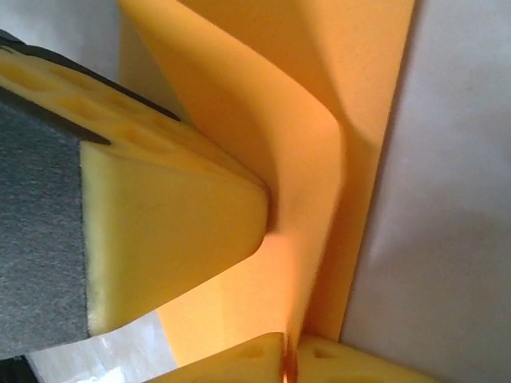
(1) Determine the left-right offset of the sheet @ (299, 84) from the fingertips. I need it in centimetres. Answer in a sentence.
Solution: The left/right gap between the gripper fingers and the sheet @ (299, 84) measures 0.1 centimeters right.
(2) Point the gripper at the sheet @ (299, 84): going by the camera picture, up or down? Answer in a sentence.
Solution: For the jaws to point directly at the sheet @ (299, 84), the camera frame direction is up.
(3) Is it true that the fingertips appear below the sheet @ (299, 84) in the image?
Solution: Yes.
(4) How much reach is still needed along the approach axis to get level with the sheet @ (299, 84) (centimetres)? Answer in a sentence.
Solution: The fingertips would draw level with the sheet @ (299, 84) after a forward move of 0.7 centimeters.
